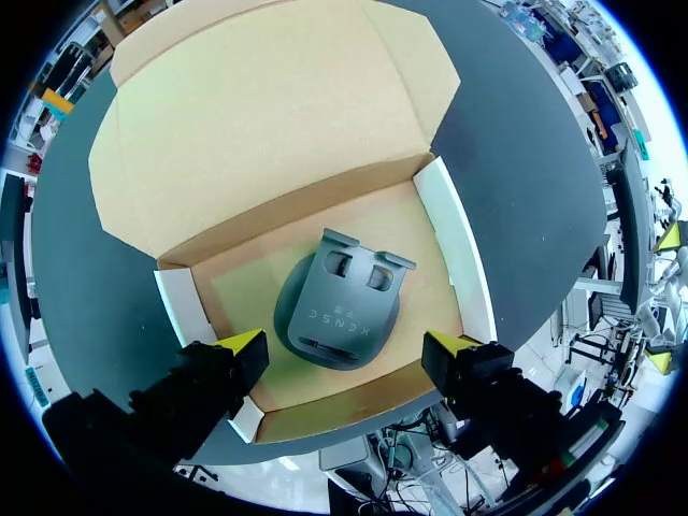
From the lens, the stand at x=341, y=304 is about 132 millimeters away.
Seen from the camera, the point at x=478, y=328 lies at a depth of 139 millimeters.
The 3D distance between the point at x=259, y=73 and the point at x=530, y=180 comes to 263 millimeters.
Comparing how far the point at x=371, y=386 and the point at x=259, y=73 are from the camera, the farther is the point at x=371, y=386.
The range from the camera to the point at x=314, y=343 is 135 millimeters.
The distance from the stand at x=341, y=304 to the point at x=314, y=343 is 32 millimeters.
